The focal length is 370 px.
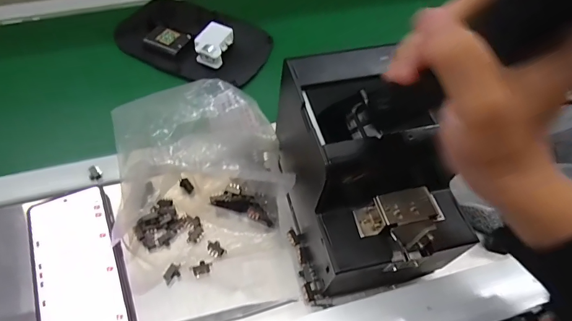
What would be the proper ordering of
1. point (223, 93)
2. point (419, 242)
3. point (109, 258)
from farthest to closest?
point (223, 93) → point (109, 258) → point (419, 242)

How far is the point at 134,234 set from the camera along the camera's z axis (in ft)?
1.218

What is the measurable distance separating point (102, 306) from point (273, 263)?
165 mm

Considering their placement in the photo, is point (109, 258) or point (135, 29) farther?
point (135, 29)

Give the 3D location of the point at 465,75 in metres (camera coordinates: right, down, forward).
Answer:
(0.094, -0.045, 0.202)

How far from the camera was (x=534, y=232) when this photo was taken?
25.0cm

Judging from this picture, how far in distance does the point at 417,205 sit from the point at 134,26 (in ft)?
1.547

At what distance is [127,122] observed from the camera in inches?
15.95

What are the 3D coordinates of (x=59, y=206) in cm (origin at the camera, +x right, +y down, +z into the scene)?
(-24.0, 4.9, 37.3)

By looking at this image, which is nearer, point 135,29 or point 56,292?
point 56,292

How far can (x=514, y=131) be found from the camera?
212 millimetres

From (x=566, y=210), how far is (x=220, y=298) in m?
0.279

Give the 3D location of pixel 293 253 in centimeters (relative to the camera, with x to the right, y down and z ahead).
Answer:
(0.7, 9.5, 37.7)

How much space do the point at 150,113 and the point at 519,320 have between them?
40.5 centimetres

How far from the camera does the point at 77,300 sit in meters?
0.331

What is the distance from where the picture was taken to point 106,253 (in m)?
0.353

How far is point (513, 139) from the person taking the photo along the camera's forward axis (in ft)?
0.704

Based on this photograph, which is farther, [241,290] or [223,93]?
[223,93]

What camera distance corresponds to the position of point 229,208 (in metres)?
0.402

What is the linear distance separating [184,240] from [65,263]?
116mm

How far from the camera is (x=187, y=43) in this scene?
522 mm

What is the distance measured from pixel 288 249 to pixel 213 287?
8.3 cm

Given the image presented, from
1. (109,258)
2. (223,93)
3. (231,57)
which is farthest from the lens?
(231,57)
